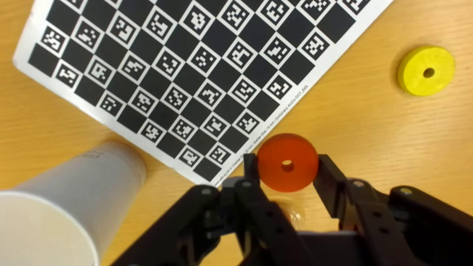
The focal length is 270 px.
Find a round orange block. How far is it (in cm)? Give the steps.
Position in the image: (288, 156)
Edge pixels: (286, 134), (289, 192)
Size in pixels = √((289 - 286)² + (192 - 134)²) = 58 px
Real size ≈ 3.5 cm
Depth = focal length · real size / size in pixels = 270 · 3.5 / 58 = 16.3 cm
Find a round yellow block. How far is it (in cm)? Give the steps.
Position in the image: (426, 71)
Edge pixels: (426, 46), (426, 95)
Size in pixels = 95 - 46 = 49 px
Real size ≈ 3.6 cm
Depth = focal length · real size / size in pixels = 270 · 3.6 / 49 = 19.8 cm
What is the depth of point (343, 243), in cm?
9.1
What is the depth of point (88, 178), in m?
0.19
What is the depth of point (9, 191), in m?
0.16
